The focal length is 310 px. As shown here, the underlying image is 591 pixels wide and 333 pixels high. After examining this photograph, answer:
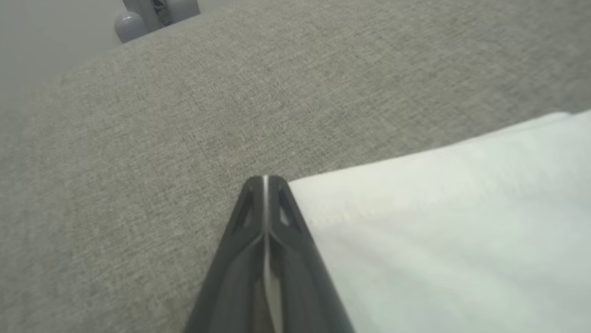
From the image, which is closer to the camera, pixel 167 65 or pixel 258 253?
pixel 258 253

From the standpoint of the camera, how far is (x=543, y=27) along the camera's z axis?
141 millimetres

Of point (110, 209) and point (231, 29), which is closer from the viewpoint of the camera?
point (110, 209)

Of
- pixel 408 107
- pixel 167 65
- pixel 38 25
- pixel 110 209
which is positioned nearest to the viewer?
pixel 110 209

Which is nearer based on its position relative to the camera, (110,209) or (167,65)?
(110,209)

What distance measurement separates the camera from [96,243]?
89 mm

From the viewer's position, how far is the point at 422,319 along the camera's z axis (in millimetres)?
75

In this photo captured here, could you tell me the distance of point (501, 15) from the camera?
146mm

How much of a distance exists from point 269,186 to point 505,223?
66mm

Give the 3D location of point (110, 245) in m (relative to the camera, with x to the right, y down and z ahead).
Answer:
(-0.055, 0.023, 0.088)

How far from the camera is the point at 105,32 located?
1.222 ft

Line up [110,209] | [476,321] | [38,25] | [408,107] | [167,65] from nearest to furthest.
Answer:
[476,321]
[110,209]
[408,107]
[167,65]
[38,25]

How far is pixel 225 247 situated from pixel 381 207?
4.6cm

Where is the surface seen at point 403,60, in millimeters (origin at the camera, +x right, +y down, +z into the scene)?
(43, -43, 129)

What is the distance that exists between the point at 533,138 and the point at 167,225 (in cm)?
11.7

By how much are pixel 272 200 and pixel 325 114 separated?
0.138ft

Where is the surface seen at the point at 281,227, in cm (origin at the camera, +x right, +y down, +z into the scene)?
(-0.4, 1.6, 8.1)

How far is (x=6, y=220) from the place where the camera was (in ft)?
0.31

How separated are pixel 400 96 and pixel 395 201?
4.4 cm

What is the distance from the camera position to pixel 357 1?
0.519ft

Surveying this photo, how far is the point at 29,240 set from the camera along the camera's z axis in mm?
90

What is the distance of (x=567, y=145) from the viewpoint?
3.97 inches

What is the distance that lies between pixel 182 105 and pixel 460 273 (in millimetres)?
107
